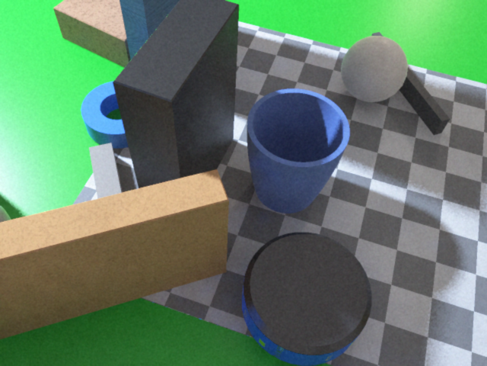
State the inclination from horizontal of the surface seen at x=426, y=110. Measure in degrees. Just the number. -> 90
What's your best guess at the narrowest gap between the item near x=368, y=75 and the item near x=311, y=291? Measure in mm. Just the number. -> 157
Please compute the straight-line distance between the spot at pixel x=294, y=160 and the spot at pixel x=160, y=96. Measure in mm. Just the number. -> 171
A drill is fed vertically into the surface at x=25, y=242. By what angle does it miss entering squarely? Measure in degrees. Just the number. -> 0
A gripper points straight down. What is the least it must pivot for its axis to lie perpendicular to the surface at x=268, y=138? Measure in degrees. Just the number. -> 81
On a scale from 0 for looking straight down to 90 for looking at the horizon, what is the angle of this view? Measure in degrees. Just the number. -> 35
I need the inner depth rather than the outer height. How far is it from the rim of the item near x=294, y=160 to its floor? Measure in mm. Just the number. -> 75
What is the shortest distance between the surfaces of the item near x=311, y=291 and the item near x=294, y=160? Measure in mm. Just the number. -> 27
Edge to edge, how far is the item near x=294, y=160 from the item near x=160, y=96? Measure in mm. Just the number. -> 23
